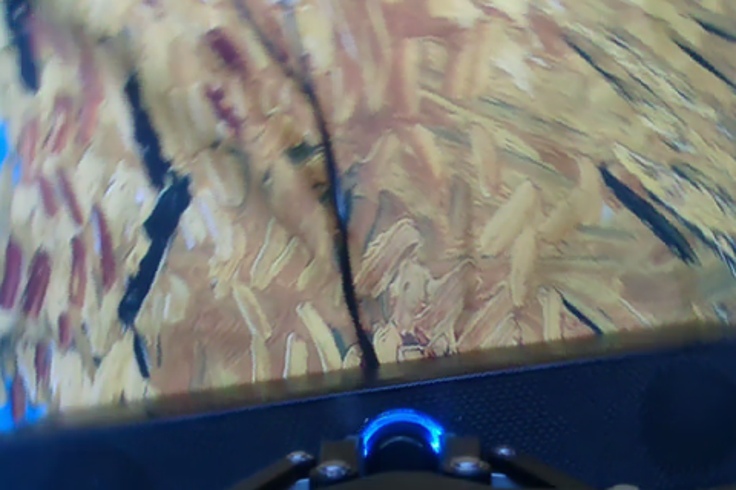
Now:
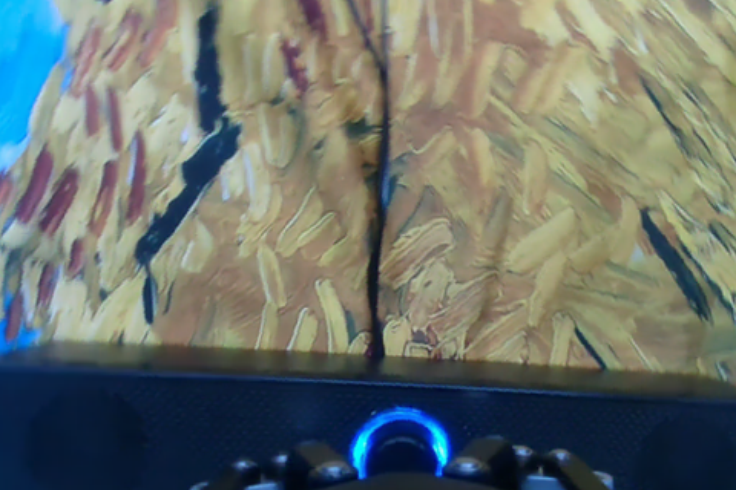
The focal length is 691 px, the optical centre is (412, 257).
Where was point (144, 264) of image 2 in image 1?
[129, 324]
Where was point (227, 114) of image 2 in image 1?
[174, 167]
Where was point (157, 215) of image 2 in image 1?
[130, 276]
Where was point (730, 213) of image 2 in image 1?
[690, 149]
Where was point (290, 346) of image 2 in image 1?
[285, 372]
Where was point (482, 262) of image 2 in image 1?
[454, 253]
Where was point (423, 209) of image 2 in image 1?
[385, 214]
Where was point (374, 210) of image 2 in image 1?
[336, 226]
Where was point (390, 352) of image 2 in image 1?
[384, 360]
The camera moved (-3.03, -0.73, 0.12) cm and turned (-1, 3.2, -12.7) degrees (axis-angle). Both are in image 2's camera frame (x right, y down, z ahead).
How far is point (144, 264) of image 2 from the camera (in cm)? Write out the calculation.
Same point in image 1: (129, 324)
Lens distortion: small
With the camera's turn undone = (129, 324) rotated by (1, -3.2, 12.7) degrees = (77, 244)
Disparity in x = 77 - 144 = -67 px
Pixels from centre = 77 - 412 = -335 px
Depth = (focal length * move right - pixels from centre * move ahead) / disparity = (691 * (-3.03) - (-335) * 0.12) / (-67) = (-2093.73 - (-40.2)) / (-67) = -2053.53 / (-67) = 30.6 cm
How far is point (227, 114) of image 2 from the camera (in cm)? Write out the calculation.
Same point in image 1: (174, 167)
Lens distortion: small
With the camera's turn undone = (174, 167) rotated by (1, -3.2, 12.7) degrees = (157, 97)
Disparity in x = 157 - 227 = -70 px
Pixels from centre = 157 - 412 = -255 px
Depth = (focal length * move right - pixels from centre * move ahead) / disparity = (691 * (-3.03) - (-255) * 0.12) / (-70) = (-2093.73 - (-30.6)) / (-70) = -2063.13 / (-70) = 29.5 cm
